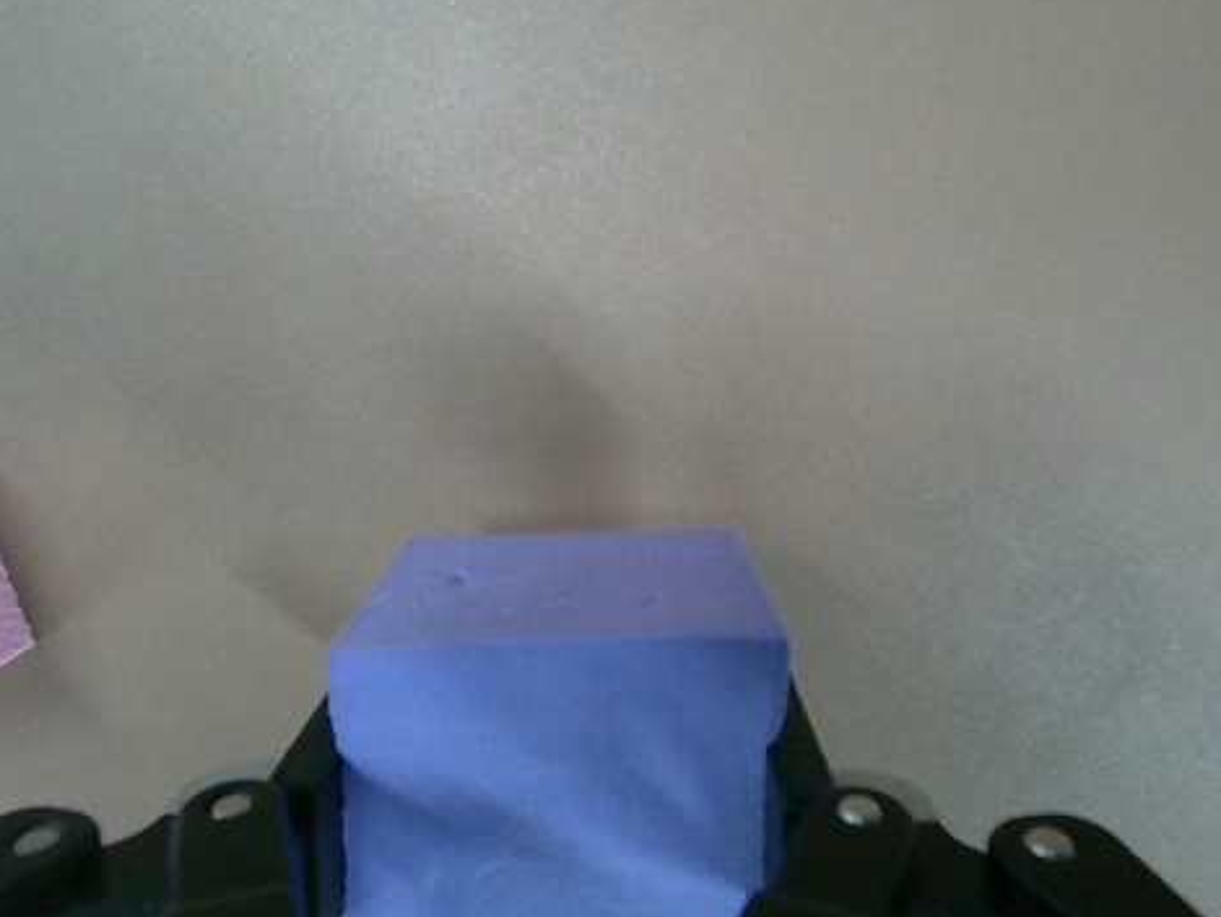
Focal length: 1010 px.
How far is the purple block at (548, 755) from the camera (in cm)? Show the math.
Physical span ≈ 5.6 cm
Opposite edges: (341, 755), (765, 755)
Apparent span = 765 - 341 = 424 px
Distance from the camera = focal length · physical span / apparent span = 1010 · 5.6 / 424 = 13.3 cm
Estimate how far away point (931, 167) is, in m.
0.217
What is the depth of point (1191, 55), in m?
0.214
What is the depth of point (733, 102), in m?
0.217
